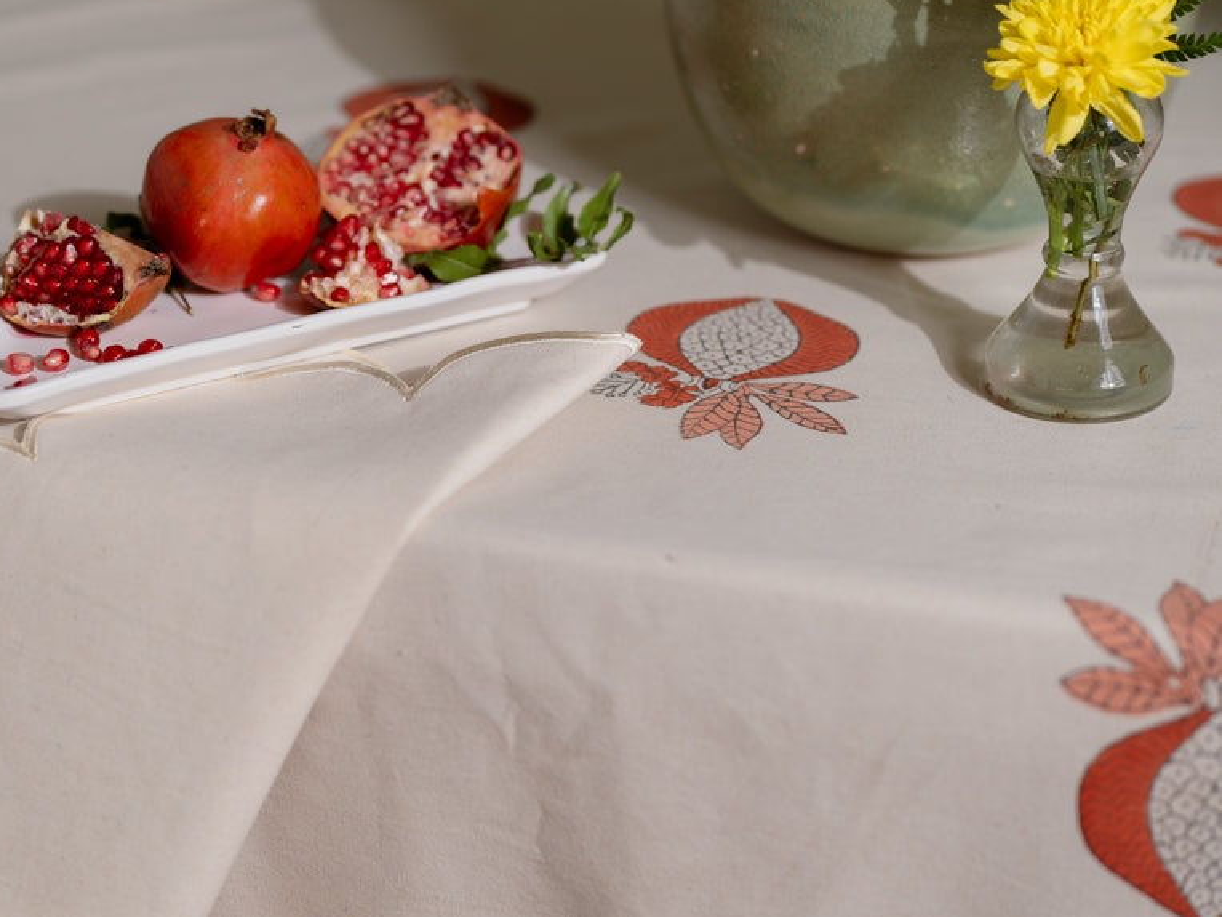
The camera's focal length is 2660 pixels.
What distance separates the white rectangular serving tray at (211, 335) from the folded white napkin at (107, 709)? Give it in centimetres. Around 16.6cm.
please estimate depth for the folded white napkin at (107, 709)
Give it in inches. Around 38.6in.
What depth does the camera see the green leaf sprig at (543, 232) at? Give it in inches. Around 42.9in.
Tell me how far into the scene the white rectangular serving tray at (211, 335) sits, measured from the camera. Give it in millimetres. Around 1064mm.
